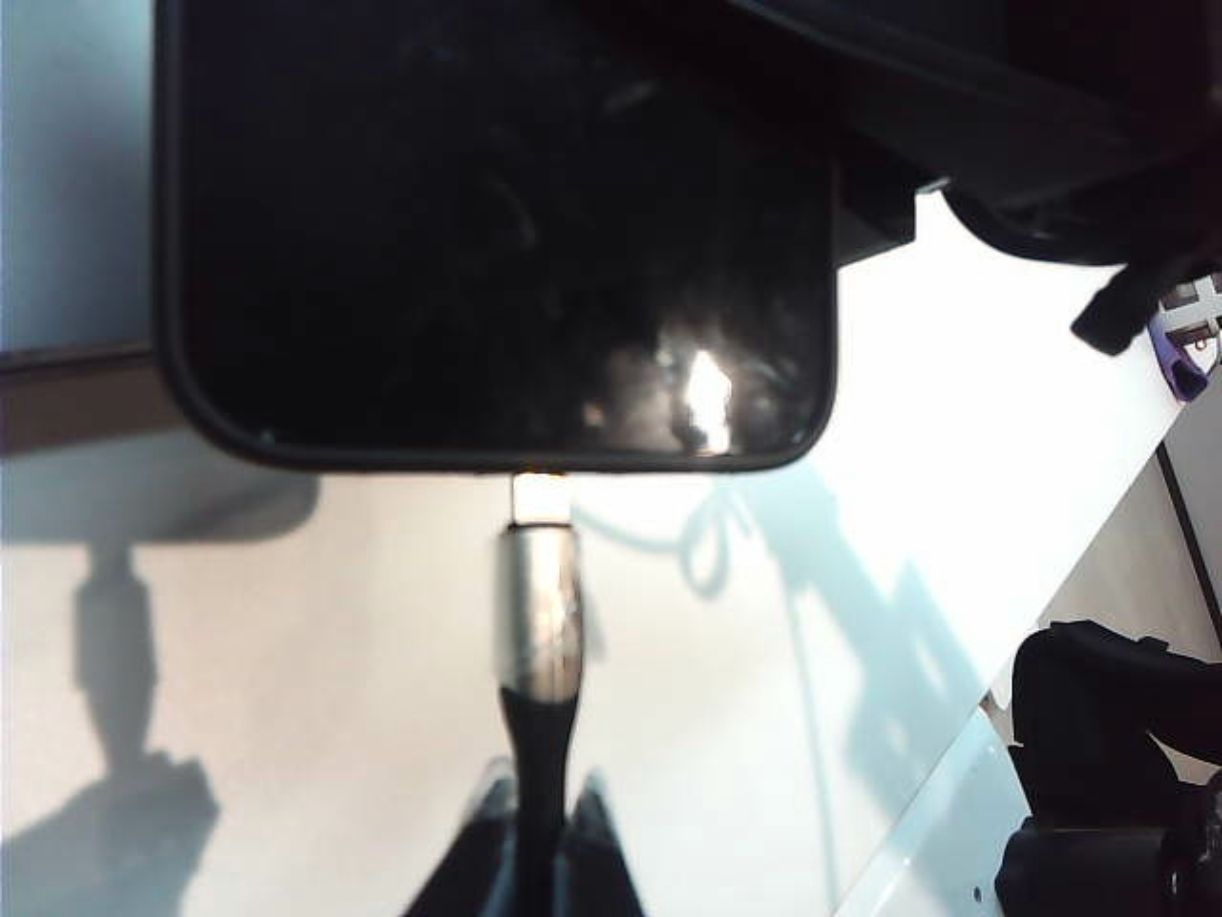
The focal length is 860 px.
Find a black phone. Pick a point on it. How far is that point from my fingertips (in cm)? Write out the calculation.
Where the fingertips would meet: at (542, 808), depth ≈ 9.5 cm
Black phone: at (472, 234), depth ≈ 9.3 cm
Ahead = object depth - fingertip depth = 9.3 - 9.5 = -0.2 cm
Right of the fingertips ≈ -0.7 cm
Down from the fingertips ≈ -6.2 cm
Straight-line distance = √(ahead² + right² + down²) = √((-0.2)² + (-0.7)² + (-6.2)²) = 6.2 cm
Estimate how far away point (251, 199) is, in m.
0.084
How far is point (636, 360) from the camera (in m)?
0.103
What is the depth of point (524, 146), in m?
0.097
